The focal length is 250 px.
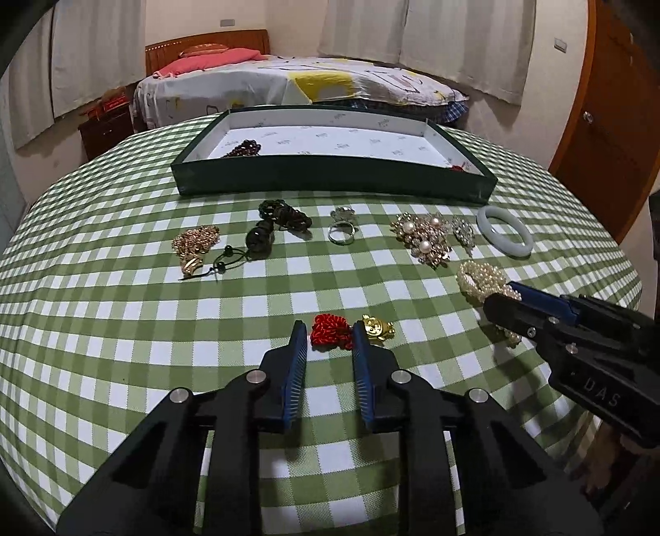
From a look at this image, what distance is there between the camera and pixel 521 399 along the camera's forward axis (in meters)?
0.102

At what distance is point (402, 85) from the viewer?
0.862 meters

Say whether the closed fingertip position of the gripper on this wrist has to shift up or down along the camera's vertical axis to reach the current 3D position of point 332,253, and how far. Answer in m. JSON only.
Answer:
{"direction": "up", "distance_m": 0.043}

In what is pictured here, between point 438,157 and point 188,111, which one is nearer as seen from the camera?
point 438,157

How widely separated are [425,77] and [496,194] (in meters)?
1.472

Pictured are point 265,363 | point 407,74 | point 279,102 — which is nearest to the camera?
point 265,363

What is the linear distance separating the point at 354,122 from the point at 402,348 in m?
0.351

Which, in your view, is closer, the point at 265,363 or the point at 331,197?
the point at 265,363

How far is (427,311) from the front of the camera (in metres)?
0.143

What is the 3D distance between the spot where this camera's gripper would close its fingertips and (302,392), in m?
0.036

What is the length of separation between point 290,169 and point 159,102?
1531mm

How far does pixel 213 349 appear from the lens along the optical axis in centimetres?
11.7

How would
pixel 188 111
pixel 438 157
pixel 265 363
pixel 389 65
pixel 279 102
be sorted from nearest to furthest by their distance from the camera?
pixel 265 363 < pixel 438 157 < pixel 279 102 < pixel 188 111 < pixel 389 65

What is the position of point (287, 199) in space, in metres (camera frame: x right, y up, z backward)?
(-0.036, 0.057, -0.209)

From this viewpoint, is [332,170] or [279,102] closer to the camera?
[332,170]

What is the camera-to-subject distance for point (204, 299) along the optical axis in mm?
137

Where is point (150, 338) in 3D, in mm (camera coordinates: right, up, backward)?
(-103, -41, -115)

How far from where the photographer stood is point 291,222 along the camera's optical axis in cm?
17.8

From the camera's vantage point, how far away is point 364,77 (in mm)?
614

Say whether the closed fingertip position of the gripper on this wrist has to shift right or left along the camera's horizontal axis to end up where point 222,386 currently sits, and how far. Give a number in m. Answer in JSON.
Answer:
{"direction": "left", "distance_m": 0.051}

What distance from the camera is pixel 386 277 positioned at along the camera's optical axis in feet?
0.523

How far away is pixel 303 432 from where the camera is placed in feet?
0.311

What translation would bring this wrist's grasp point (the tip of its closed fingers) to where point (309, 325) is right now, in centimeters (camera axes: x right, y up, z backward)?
(-1.1, 0.3, -0.2)

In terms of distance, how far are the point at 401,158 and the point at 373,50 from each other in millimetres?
1808

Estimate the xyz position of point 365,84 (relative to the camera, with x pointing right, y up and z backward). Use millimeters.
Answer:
(108, 553, -623)

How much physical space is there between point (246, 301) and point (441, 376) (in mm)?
116

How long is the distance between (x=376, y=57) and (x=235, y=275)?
1998 mm
